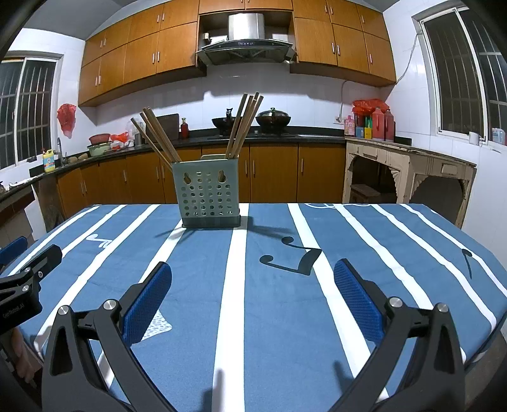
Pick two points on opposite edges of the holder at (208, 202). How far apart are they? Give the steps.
Actual span ≈ 12.8 cm
Edge pixels: (176, 193), (238, 190)
Span in pixels = √((238 - 176)² + (193 - 190)²) = 62 px
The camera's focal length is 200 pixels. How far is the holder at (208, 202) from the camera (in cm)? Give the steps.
Distance from the camera = focal length × actual span / span in pixels = 200 × 12.8 / 62 = 41.3 cm
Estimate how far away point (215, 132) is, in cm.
193.5
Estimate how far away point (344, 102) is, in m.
1.78
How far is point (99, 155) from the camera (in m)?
1.64
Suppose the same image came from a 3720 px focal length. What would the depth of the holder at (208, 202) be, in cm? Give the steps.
Distance from the camera = focal length × actual span / span in pixels = 3720 × 12.8 / 62 = 768.0 cm
